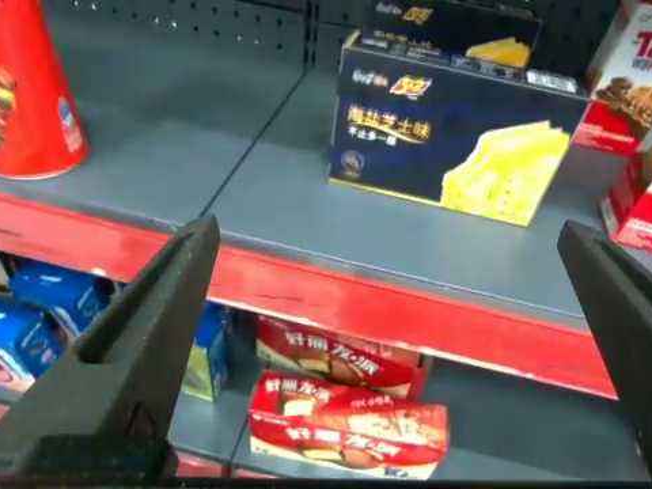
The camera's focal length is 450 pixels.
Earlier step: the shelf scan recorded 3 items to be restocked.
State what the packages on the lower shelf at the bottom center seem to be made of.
They seem to be made of thin cardboard.

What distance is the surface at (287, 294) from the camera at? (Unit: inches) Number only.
11.6

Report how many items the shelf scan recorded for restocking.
3 items

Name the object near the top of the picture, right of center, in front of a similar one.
It is a dark blue box with a picture of yellow crackers on it.

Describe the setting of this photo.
It shows gray store-style shelves stocked with packaged snacks.

